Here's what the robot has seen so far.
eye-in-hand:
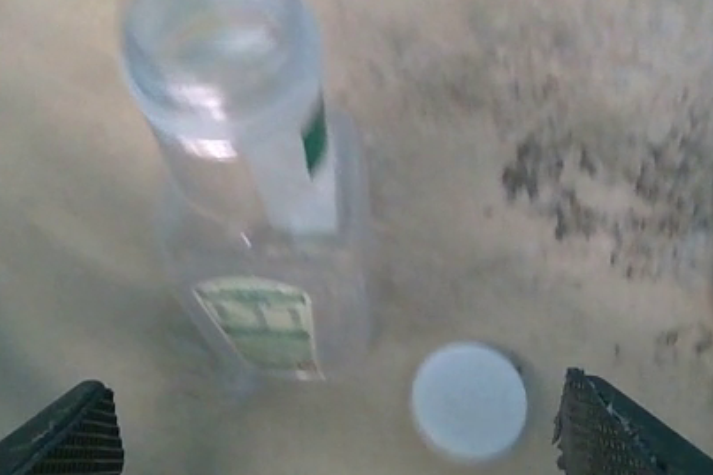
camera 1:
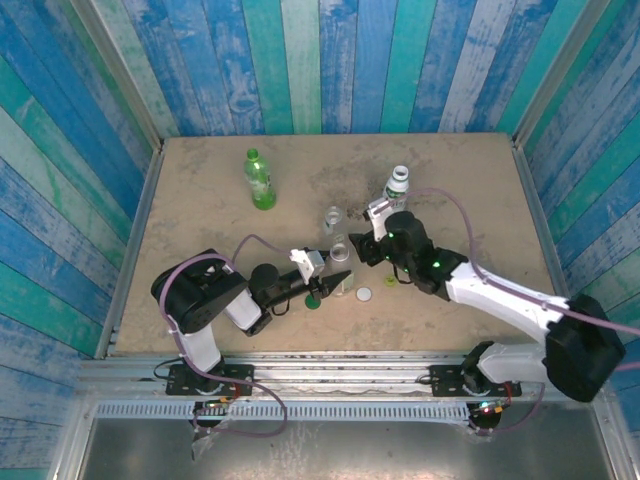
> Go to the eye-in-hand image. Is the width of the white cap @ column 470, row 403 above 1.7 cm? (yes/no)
yes
